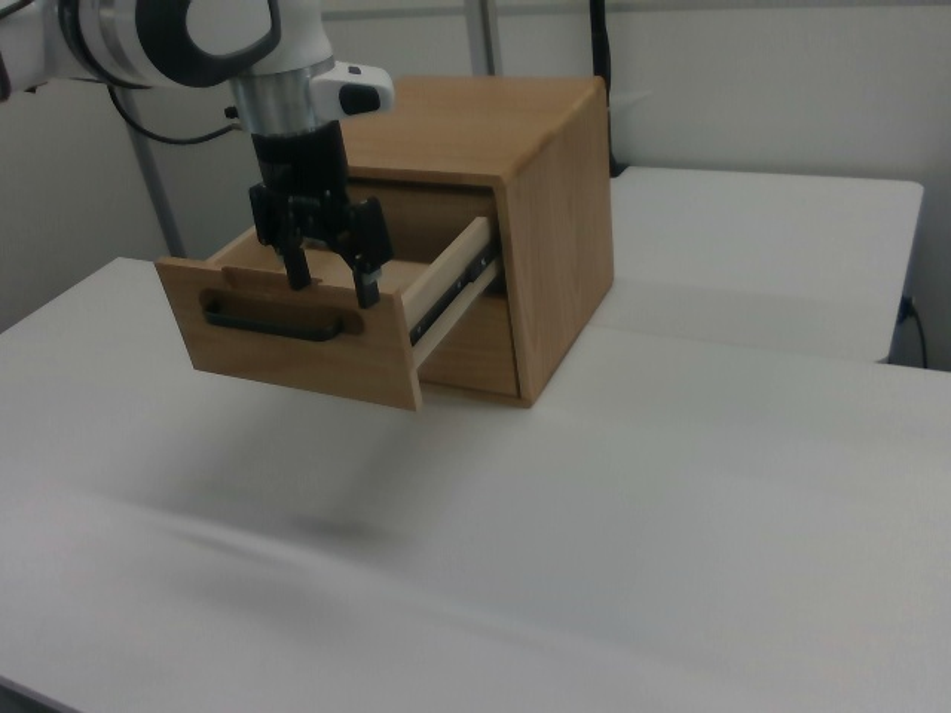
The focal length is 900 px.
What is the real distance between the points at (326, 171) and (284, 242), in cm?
10.1
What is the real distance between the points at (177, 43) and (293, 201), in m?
0.20
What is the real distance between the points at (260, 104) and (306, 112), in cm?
3.6
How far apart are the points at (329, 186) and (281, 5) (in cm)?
15.0
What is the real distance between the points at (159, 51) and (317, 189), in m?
0.18
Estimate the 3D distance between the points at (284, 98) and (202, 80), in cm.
8.1
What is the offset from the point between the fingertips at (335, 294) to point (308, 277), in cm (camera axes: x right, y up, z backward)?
-3.0, 1.9, -2.6
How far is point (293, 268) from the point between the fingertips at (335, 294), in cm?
4.9
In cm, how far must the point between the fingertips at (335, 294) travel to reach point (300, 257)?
5.2
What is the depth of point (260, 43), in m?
0.66
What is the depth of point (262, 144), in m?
0.75
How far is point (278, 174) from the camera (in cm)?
75.6
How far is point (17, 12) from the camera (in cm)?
64.4
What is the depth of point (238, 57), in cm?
64.9
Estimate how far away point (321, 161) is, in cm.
75.4
